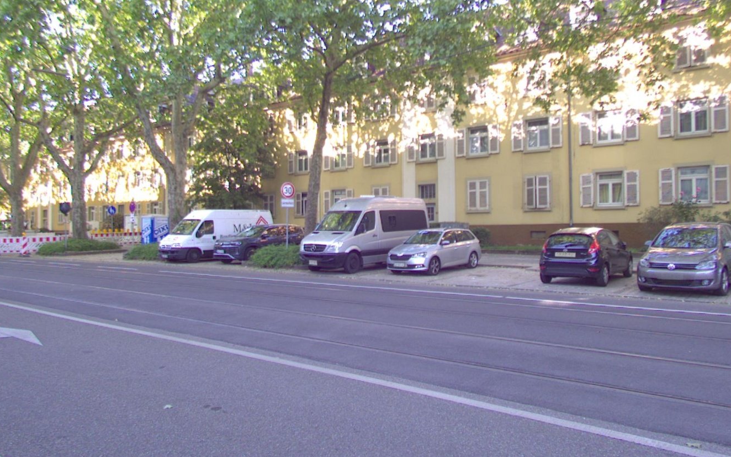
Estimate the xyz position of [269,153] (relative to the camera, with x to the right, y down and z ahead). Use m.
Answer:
(-6.52, -4.90, 37.18)

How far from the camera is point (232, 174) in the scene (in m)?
41.3

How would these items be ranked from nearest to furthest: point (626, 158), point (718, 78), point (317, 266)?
point (317, 266), point (718, 78), point (626, 158)

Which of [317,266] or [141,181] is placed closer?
[317,266]

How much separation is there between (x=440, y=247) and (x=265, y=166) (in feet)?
74.4

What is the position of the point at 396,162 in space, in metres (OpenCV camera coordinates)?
(1.90, -3.91, 33.51)

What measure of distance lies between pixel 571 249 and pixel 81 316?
11146 mm

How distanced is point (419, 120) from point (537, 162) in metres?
7.67

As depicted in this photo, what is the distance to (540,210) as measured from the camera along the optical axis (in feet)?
91.7

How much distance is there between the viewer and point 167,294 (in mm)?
12285

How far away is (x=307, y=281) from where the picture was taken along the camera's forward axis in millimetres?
15754

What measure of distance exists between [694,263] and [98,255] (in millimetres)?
32041

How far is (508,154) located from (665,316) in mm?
21223

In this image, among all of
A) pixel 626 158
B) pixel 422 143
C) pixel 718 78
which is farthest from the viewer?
pixel 422 143

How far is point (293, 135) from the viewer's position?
3921 cm

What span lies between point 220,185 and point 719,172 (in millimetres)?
30384

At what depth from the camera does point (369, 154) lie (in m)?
34.8

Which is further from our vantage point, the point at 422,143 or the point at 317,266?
the point at 422,143

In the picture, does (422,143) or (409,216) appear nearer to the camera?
(409,216)

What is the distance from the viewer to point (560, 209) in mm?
27353

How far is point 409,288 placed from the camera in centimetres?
1364

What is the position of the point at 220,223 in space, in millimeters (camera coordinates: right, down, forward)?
(-6701, -221, 25444)

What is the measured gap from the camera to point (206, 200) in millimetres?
37541
